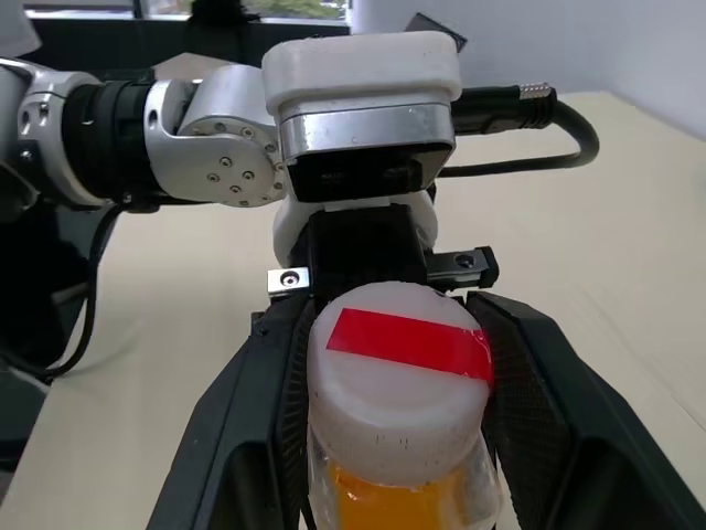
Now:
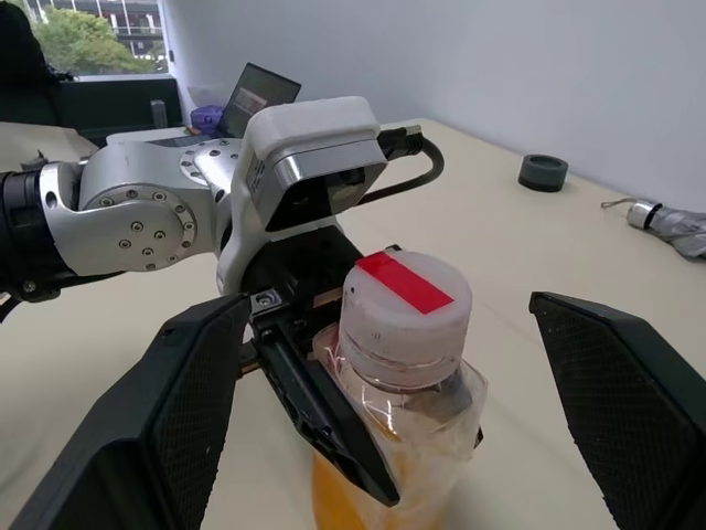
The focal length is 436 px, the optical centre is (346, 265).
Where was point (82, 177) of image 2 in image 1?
[193, 96]
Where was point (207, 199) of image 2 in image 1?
hidden
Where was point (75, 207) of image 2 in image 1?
[176, 129]
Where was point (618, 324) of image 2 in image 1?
on the gripper
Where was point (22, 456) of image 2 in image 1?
[118, 344]
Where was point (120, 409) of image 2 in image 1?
on the gripper
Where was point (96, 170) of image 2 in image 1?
[202, 95]
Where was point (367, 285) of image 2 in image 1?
moved
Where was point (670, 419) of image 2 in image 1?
on the gripper
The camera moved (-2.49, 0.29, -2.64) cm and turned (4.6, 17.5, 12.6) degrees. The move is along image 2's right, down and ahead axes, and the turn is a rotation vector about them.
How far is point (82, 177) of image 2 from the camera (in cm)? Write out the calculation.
In image 1: (193, 96)
Lens distortion: small
With the camera's turn undone = (193, 96) rotated by (-4.6, -17.5, -12.6) degrees = (-10, 166)
Parallax in x = -10 − 82 = -92 px
Pixels from centre = -10 − 346 = -356 px
Depth = (focal length × move right − pixels from centre × move ahead) ÷ parallax = (436 × (-2.49) − (-356) × (-2.64)) ÷ (-92) = (-1085.64 − 939.84) ÷ (-92) = -2025.48 ÷ (-92) = 22.0 cm
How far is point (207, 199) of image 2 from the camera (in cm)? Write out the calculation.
In image 1: hidden, so can't triangulate
Depth ≈ 22.6 cm
